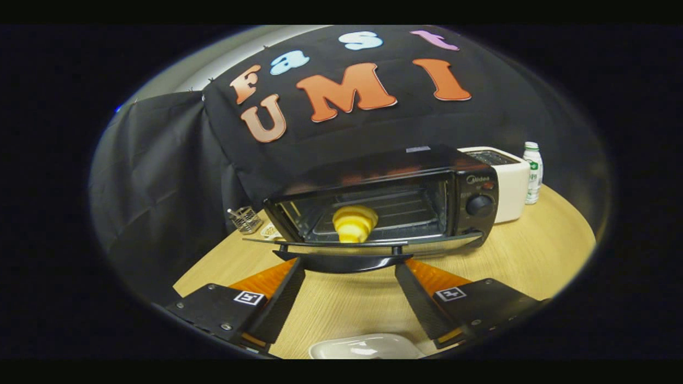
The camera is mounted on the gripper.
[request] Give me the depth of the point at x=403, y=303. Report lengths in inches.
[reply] 6.9 in
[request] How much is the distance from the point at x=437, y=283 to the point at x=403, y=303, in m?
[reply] 0.154 m
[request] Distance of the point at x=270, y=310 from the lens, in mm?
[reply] 58 mm
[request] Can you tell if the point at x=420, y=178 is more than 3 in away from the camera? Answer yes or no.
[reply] Yes
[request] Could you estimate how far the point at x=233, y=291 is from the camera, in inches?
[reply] 2.3 in
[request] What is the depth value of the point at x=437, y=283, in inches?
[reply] 3.0 in
